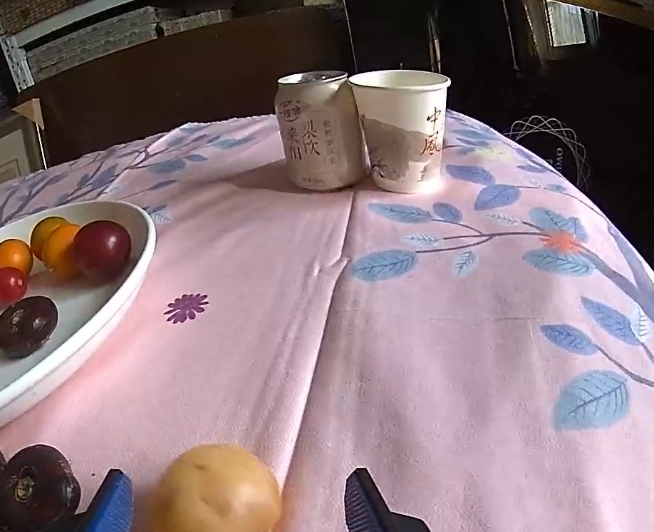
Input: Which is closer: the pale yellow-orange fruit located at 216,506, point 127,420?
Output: The pale yellow-orange fruit located at 216,506
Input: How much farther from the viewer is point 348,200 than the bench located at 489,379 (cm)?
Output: 15.8 cm
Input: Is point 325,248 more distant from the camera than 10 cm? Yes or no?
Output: Yes
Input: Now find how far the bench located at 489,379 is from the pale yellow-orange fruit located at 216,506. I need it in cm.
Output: 12.0 cm
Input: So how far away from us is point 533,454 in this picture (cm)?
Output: 13.8 cm
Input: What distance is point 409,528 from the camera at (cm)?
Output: 7.7 cm
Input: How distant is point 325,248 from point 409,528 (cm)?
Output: 20.4 cm
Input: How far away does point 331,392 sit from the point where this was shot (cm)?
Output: 17.5 cm
